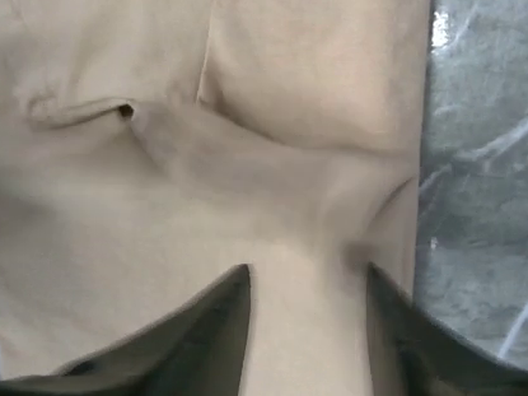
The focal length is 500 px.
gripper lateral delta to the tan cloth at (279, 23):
0.4 inches to the left
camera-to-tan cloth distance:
6.3 inches
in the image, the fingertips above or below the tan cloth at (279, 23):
below
